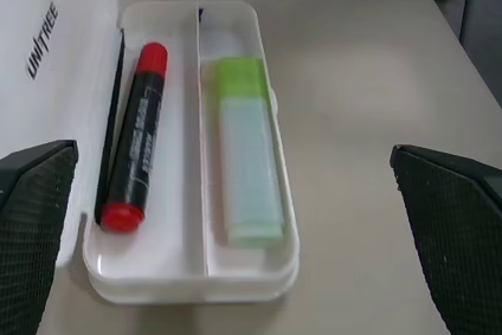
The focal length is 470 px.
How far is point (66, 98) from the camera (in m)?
0.22
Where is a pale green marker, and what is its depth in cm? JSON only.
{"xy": [253, 211], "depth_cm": 20.1}
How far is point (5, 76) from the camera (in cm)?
17.6
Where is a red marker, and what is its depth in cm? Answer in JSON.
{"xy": [124, 204], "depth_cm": 19.2}
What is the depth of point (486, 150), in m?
0.24
